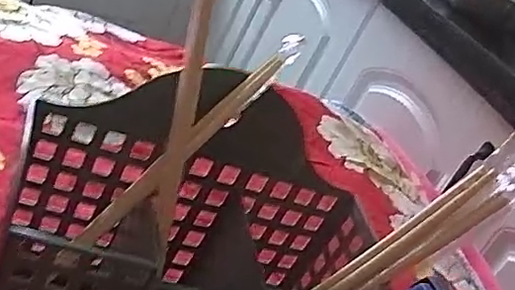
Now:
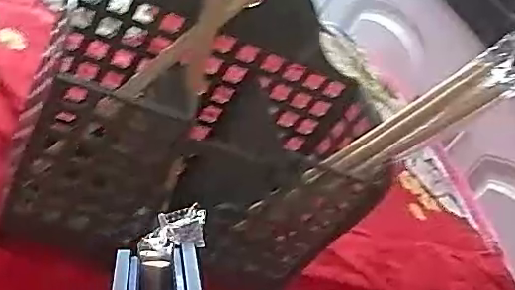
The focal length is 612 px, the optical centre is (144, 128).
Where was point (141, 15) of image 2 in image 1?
[108, 143]
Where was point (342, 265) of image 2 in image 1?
out of view
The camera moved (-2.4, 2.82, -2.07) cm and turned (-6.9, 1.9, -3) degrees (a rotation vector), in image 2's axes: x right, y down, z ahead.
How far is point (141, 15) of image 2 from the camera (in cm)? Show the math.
Same point in image 1: (108, 143)
Lens distortion: small
Without the rotation = (108, 143) rotated by (6.9, -1.9, 3) degrees = (89, 67)
Parallax in x = 89 - 141 = -52 px
Pixels from centre = 89 - 144 = -55 px
Depth = (focal length * move right - pixels from centre * move ahead) / parallax = (612 * (-2.4) - (-55) * (-2.07)) / (-52) = (-1468.8 - 113.85) / (-52) = -1582.65 / (-52) = 30.4 cm
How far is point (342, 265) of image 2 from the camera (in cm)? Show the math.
Same point in image 1: out of view, so can't triangulate
Estimated depth ~ 37.8 cm
